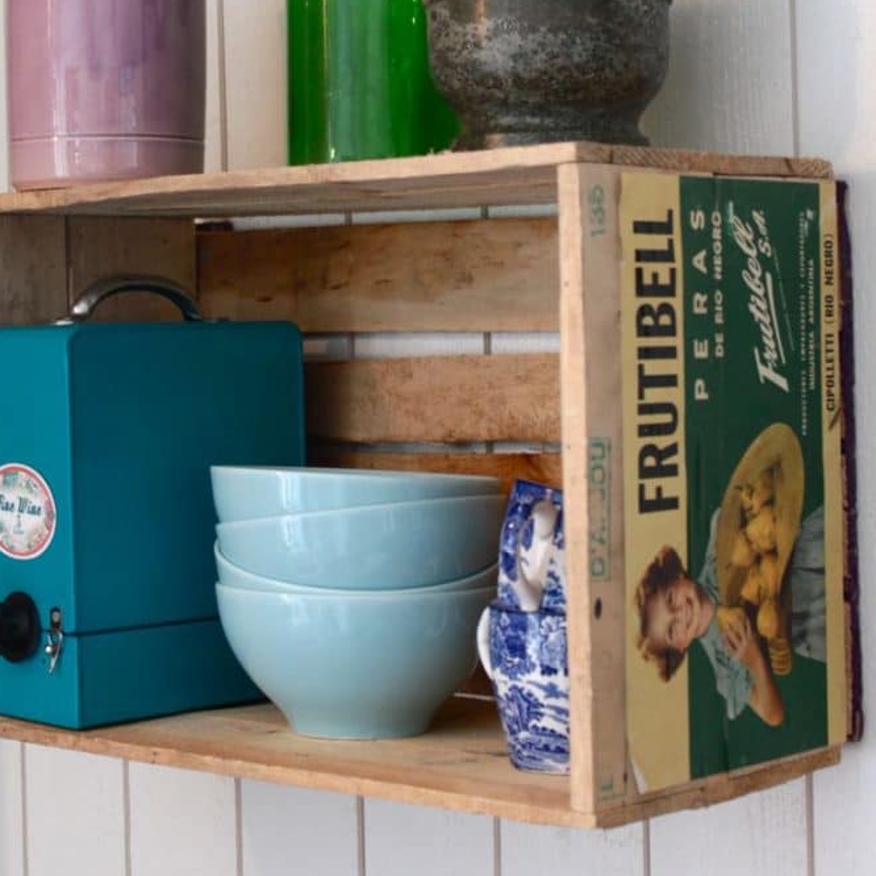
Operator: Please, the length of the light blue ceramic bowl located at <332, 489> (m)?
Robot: Approx. 0.15 metres.
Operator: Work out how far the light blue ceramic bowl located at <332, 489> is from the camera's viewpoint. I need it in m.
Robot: Approx. 1.59 metres.
